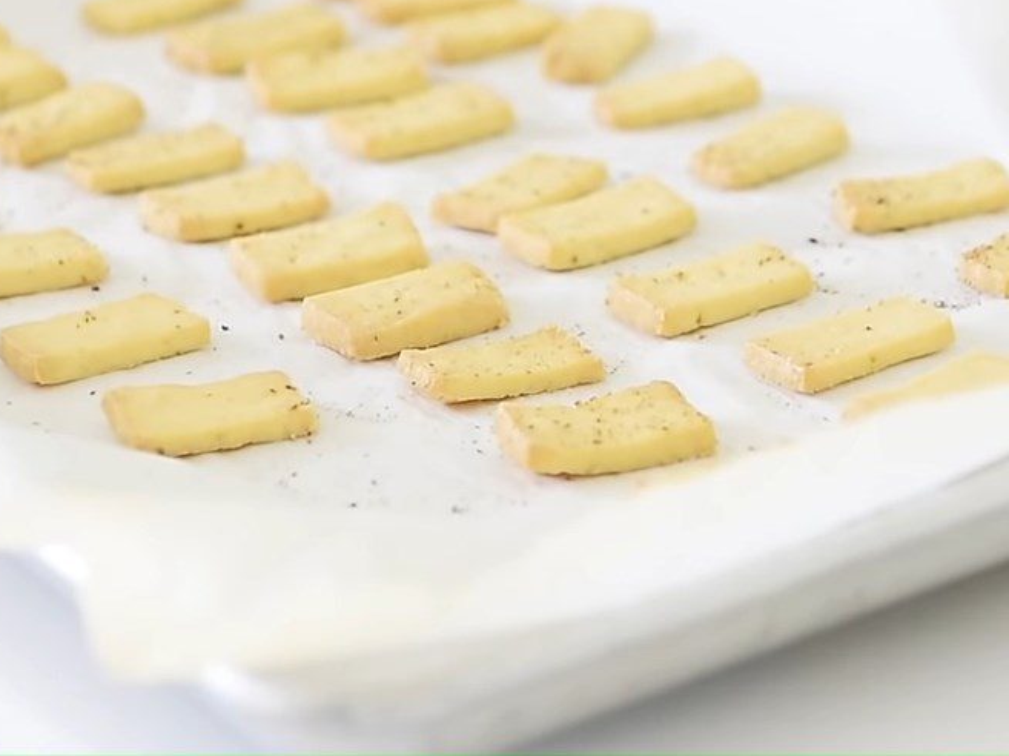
Input: What does the pale yellow tofu piece at (607, 432) measure lengthwise?
Output: 2.1 in.
